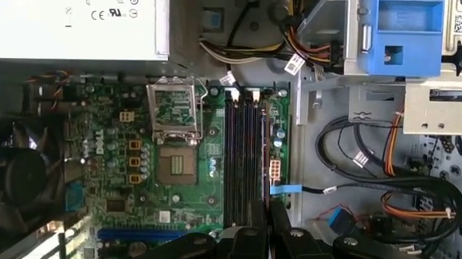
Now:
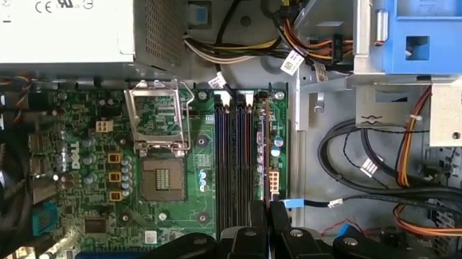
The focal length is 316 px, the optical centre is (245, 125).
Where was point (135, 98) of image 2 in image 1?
[155, 92]
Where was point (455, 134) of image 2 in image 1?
[424, 125]
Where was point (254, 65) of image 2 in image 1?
[261, 66]
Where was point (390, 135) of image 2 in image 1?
[378, 129]
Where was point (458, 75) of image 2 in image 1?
[426, 77]
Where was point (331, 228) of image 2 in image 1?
[326, 212]
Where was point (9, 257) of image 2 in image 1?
[42, 229]
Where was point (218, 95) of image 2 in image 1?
[229, 91]
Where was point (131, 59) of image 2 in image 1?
[166, 58]
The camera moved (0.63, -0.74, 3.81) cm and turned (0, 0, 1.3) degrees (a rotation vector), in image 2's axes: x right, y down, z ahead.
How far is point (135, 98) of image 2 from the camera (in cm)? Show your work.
In image 1: (155, 92)
Lens distortion: small
With the camera's turn undone = (155, 92) rotated by (0, 0, -1.3) degrees = (154, 94)
Parallax in x = 154 - 135 = 19 px
Pixels from centre = 154 - 245 = -91 px
Depth = (focal length · move right - pixels from centre · move ahead) / parallax = (316 · 0.63 - (-91) · 3.81) / 19 = (199.08 - (-346.71)) / 19 = 545.79 / 19 = 28.7 cm
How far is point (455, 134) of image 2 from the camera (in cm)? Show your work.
In image 1: (424, 125)
Lens distortion: small
With the camera's turn undone = (424, 125) rotated by (0, 0, -1.3) degrees = (424, 121)
Parallax in x = 424 - 455 = -31 px
Pixels from centre = 424 - 245 = 179 px
Depth = (focal length · move right - pixels from centre · move ahead) / parallax = (316 · 0.63 - 179 · 3.81) / (-31) = (199.08 - 681.99) / (-31) = -482.91 / (-31) = 15.6 cm
